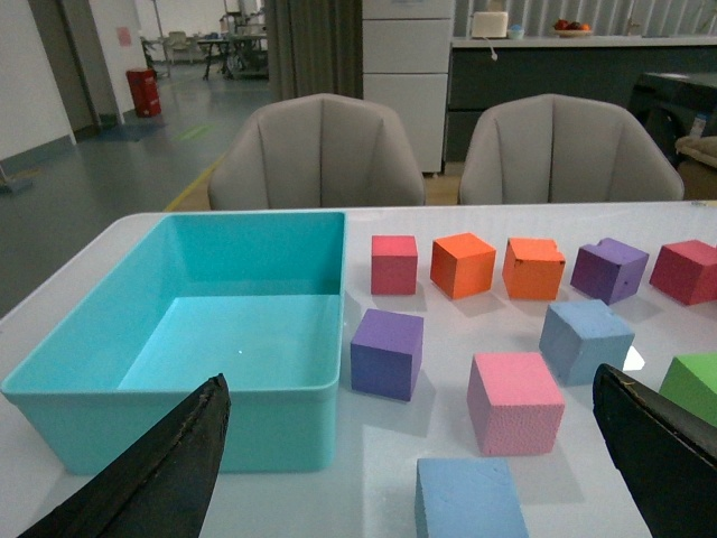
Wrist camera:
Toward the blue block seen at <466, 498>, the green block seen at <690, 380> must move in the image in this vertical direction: down.
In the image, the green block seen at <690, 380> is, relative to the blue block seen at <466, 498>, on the right.
